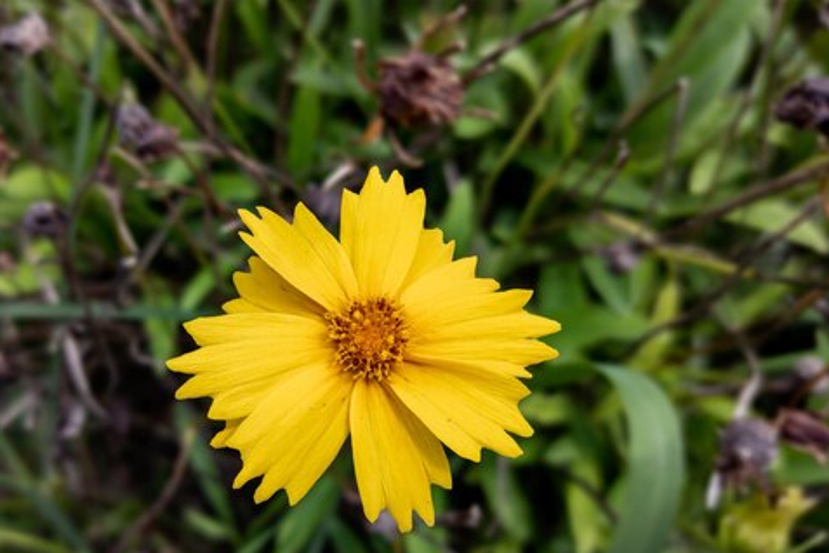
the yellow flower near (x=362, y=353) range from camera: 16.9 cm
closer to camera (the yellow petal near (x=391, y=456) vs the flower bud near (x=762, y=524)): The yellow petal
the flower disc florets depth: 16.9 cm
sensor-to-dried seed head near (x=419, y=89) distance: 20.0 cm
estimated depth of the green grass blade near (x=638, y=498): 20.2 cm
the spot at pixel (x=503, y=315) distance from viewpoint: 16.7 cm
